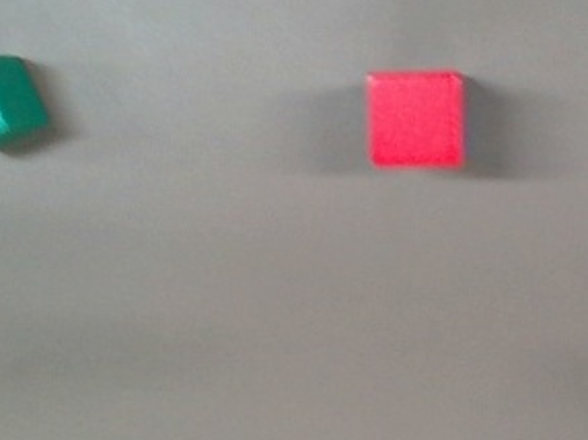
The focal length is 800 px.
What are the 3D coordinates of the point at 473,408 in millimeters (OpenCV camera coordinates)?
(124, 130, 533)

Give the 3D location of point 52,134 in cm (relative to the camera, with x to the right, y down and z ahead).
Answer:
(-16.2, -5.8, 57.7)

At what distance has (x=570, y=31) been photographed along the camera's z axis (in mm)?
482

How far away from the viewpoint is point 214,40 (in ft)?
1.769

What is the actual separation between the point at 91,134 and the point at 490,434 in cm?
34.2

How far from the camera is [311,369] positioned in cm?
55.8

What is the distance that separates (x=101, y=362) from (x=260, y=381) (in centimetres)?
11.7

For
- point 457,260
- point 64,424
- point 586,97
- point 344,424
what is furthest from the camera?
point 64,424

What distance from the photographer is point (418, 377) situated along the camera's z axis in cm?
54.0

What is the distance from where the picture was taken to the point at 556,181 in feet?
1.632

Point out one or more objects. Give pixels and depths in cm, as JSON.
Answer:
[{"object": "red block", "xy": [416, 122], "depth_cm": 44.9}]

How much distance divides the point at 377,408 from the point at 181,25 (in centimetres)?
28.9

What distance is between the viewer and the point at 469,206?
514 mm

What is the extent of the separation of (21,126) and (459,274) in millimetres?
298

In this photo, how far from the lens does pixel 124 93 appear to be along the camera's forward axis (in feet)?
1.836

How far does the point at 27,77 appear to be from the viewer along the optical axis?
1.867 ft

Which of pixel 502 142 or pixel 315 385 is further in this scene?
pixel 315 385

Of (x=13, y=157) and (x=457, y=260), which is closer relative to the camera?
(x=457, y=260)
